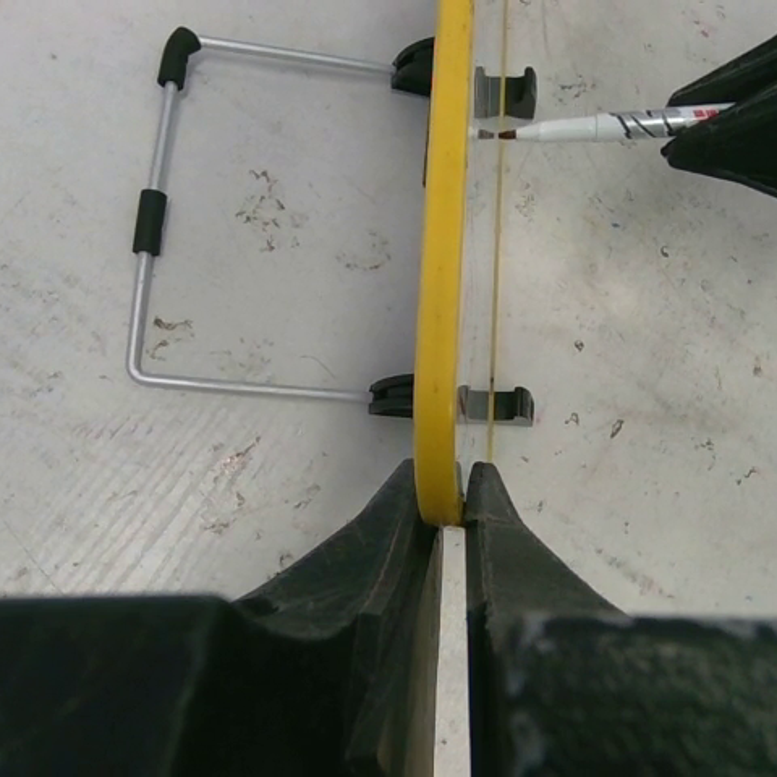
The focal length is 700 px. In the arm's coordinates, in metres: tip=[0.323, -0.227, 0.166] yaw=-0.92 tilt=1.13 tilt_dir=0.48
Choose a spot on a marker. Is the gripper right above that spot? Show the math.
Marker: pixel (633, 125)
Going straight down, the gripper lands at: (340, 512)
Offset right in the picture ≈ 0.079 m
Offset up in the picture ≈ 0.131 m
Picture right, in the arm's axes = (cos(yaw), sin(yaw)) = (cos(-0.92), sin(-0.92)) = (0.606, -0.796)
Picture up, in the arm's axes = (-sin(yaw), cos(yaw)) = (0.796, 0.606)
Move = offset right * picture right + offset up * picture up = 0.079 * (0.606, -0.796) + 0.131 * (0.796, 0.606) = (0.152, 0.017) m
Goal = tip + move = (0.323, -0.227) + (0.152, 0.017) = (0.475, -0.210) m
Distance to move = sqrt(0.152^2 + 0.017^2) = 0.153 m
Lined up (within 0.02 m)? 0.153 >= 0.02, so no
